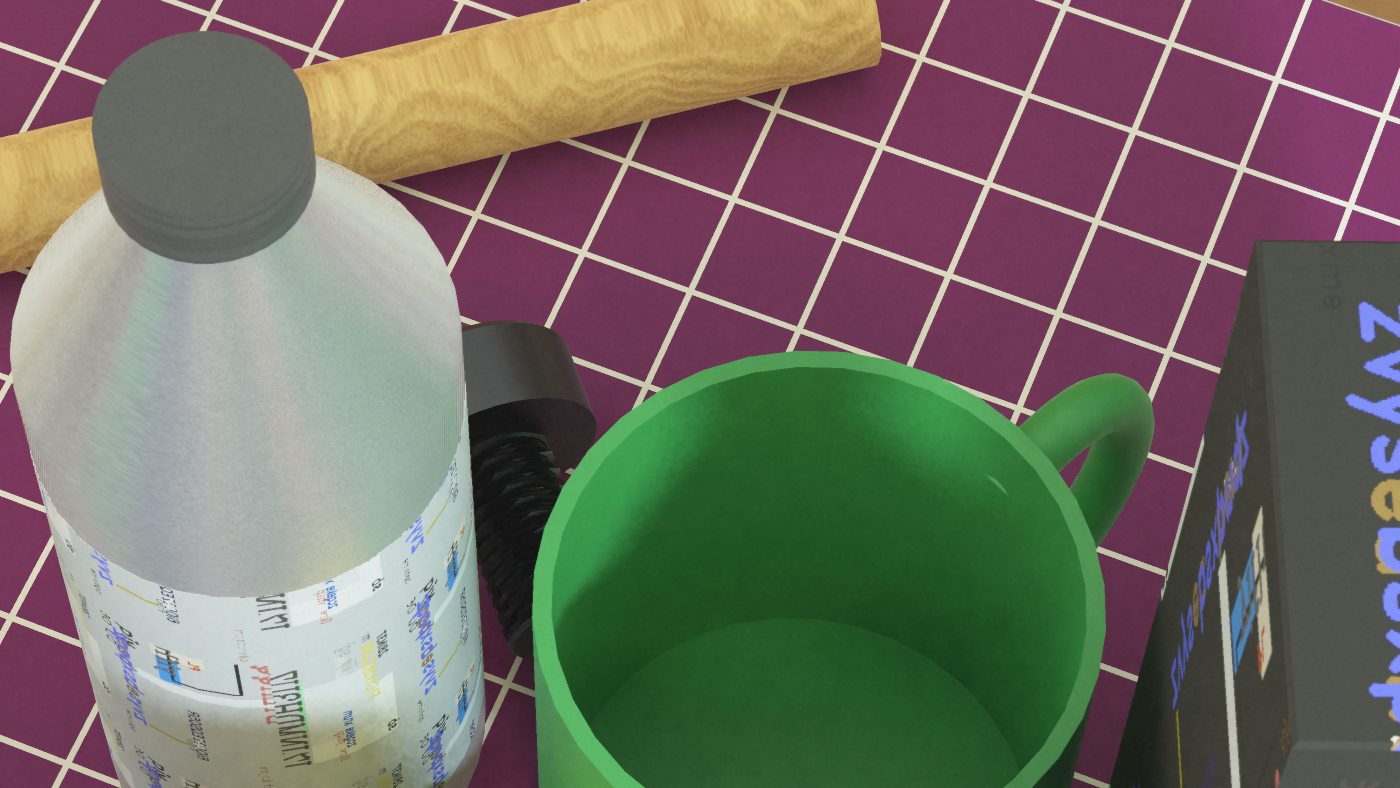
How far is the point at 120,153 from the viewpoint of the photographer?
566 millimetres

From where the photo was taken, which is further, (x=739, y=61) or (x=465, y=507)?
(x=739, y=61)

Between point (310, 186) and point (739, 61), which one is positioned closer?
point (310, 186)

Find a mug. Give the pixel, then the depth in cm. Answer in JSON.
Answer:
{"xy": [830, 582], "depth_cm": 73.6}

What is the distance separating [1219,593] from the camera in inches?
23.11

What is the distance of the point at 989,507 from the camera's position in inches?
26.94

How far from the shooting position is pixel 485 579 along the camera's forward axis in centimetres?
74.0

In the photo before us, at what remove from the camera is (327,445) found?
60.1 centimetres

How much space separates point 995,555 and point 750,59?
137 mm

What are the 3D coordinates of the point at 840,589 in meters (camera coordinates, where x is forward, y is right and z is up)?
(0.738, 0.025, -0.035)

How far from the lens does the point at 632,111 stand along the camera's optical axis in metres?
0.790

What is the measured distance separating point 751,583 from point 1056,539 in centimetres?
8.7

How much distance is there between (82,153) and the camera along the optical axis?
0.769 metres

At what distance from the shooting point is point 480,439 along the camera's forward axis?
0.739 metres

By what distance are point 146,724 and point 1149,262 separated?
22.4 cm

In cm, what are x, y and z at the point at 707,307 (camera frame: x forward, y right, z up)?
(78.5, 0.1, 1.6)

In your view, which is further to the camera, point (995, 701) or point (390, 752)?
point (995, 701)

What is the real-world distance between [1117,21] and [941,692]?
0.153 metres
